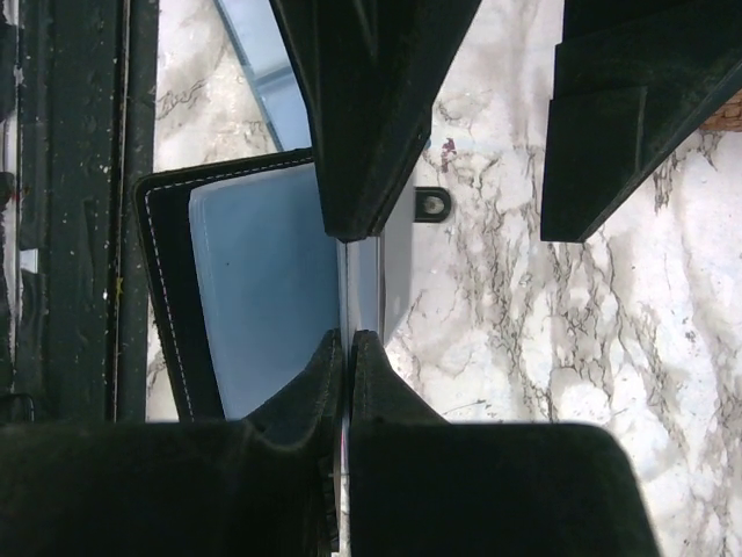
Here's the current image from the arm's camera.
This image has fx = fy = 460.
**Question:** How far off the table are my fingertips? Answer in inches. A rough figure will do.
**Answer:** 7 in.

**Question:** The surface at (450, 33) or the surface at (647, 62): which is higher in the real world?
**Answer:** The surface at (450, 33).

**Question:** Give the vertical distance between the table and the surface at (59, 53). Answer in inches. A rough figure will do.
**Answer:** 0 in.

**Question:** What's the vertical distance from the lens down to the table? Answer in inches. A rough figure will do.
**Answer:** 13 in.

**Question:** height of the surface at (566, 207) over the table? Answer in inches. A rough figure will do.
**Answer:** 8 in.

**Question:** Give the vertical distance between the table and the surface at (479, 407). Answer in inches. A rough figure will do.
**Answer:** 0 in.

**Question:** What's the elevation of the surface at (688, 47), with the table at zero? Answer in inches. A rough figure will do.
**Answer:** 9 in.

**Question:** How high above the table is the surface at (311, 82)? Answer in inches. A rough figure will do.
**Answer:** 9 in.

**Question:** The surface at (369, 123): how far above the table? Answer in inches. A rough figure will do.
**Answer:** 10 in.

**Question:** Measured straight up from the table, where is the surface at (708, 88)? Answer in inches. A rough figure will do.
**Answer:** 9 in.

